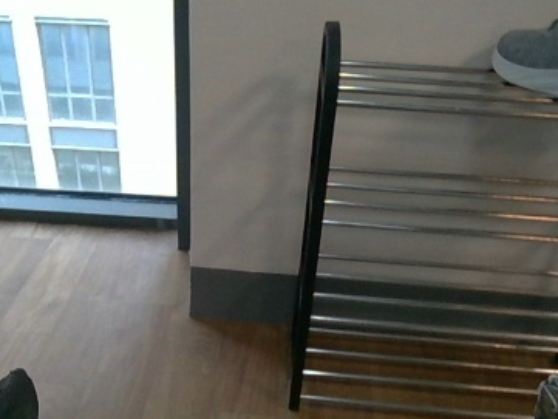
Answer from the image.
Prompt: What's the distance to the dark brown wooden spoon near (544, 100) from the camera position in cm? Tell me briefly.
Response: I don't see the dark brown wooden spoon anywhere in the frame.

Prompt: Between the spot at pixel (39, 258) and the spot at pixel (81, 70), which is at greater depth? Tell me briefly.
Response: The spot at pixel (81, 70) is farther.

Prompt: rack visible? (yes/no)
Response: yes

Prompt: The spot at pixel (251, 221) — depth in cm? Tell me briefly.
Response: 103.6 cm.

